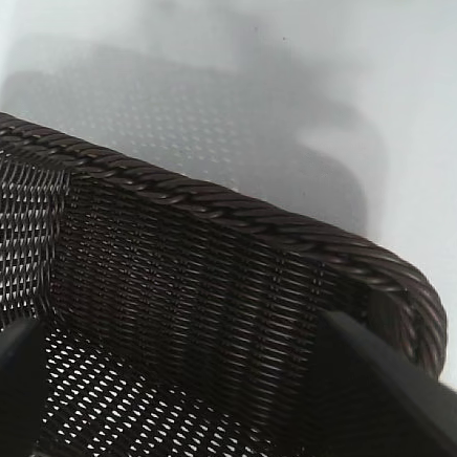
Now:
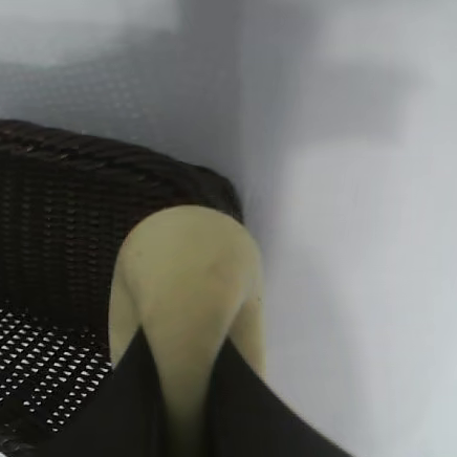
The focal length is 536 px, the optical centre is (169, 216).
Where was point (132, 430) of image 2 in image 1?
on the gripper
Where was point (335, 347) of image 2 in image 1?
hidden
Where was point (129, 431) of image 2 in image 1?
on the gripper
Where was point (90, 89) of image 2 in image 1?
hidden
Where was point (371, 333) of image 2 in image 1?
hidden
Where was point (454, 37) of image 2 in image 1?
out of view
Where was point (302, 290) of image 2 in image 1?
hidden
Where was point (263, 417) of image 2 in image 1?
on the gripper
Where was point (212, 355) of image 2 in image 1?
on the gripper
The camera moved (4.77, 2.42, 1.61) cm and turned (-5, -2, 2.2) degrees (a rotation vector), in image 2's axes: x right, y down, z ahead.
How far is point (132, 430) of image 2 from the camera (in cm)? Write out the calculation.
In image 1: it moves with the camera, so can't triangulate
Depth by eye ~ 7.4 cm
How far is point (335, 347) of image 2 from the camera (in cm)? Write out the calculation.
In image 1: hidden, so can't triangulate
Depth by eye ~ 29.2 cm
